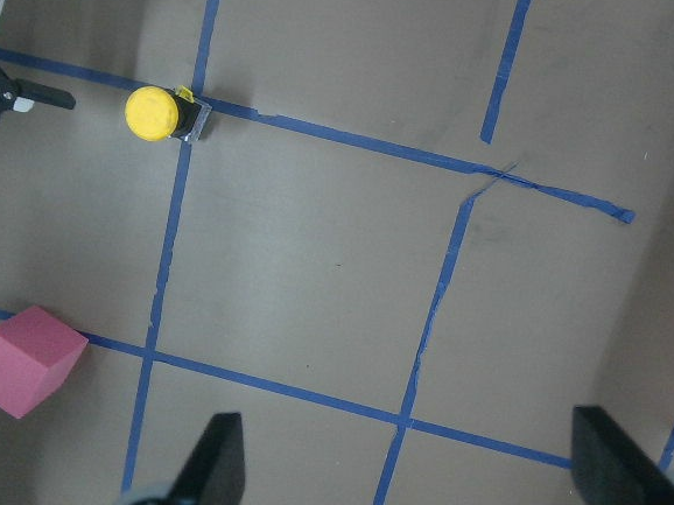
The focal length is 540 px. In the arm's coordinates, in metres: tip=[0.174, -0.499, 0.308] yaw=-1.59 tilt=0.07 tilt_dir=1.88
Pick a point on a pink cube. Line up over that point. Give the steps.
Pink cube: at (33, 348)
Spot straight below the gripper: (403, 248)
Error right in the image ≈ -0.316 m
Error up in the image ≈ -0.077 m
Image right, in the arm's axes = (cos(yaw), sin(yaw)) = (cos(-1.59), sin(-1.59)) = (-0.019, -1.000)
Image up, in the arm's axes = (-sin(yaw), cos(yaw)) = (1.000, -0.019)
Move = error right × image right + error up × image up = -0.316 × (-0.019, -1.000) + (-0.077) × (1.000, -0.019) = (-0.071, 0.317) m
Target = tip + move = (0.174, -0.499) + (-0.071, 0.317) = (0.103, -0.182) m
Length of the move = √((-0.071)² + 0.317²) = 0.325 m
Lined up before moving (within 0.02 m)? 0.325 ≥ 0.02, so no
